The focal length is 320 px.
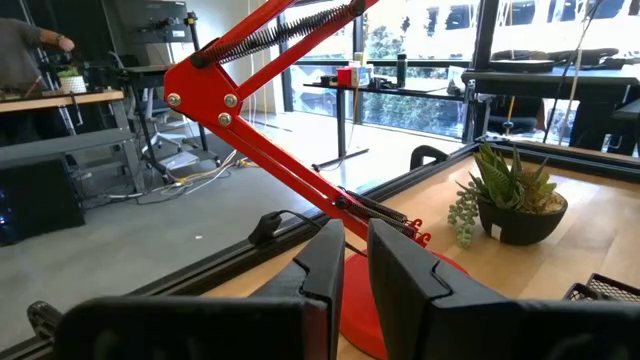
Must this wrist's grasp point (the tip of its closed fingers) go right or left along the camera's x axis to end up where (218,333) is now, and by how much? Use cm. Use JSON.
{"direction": "left", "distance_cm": 2.1}

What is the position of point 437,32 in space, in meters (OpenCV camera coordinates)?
(1.186, -1.558, 3.325)

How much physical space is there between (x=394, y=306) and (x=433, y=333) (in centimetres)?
2.0

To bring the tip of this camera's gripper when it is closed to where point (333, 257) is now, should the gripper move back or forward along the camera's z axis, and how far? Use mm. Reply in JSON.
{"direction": "back", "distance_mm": 32}

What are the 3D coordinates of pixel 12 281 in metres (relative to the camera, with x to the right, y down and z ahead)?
(-1.679, 0.533, 1.734)

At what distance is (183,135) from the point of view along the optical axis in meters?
3.500

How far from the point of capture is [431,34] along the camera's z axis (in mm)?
3381

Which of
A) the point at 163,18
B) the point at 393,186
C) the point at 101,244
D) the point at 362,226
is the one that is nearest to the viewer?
the point at 362,226

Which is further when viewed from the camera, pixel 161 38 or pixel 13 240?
pixel 161 38

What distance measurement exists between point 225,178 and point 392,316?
3.061 m

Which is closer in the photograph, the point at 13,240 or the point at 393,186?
the point at 393,186

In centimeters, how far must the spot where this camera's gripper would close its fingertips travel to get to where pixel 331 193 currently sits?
15.1

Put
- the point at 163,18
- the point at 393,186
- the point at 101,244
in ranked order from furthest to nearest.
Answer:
the point at 163,18 > the point at 101,244 > the point at 393,186

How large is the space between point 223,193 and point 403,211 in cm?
237.2

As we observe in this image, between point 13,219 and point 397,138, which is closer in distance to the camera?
point 13,219

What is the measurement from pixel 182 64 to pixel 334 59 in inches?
179.62

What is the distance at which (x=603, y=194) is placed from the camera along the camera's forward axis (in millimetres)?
522

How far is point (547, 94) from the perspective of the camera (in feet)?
3.220

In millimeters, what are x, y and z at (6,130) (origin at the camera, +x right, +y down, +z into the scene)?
(-2254, -374, 2283)

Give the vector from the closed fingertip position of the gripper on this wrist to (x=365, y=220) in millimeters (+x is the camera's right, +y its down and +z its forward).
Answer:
(25, 12, 161)

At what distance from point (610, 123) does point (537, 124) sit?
1.844 m

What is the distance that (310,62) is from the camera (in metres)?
4.809

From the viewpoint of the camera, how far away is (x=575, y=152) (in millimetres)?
672

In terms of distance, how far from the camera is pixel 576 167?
2.033 feet

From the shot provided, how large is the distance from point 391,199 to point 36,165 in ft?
8.213

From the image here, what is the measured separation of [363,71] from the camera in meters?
2.561

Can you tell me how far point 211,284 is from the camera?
0.359 metres
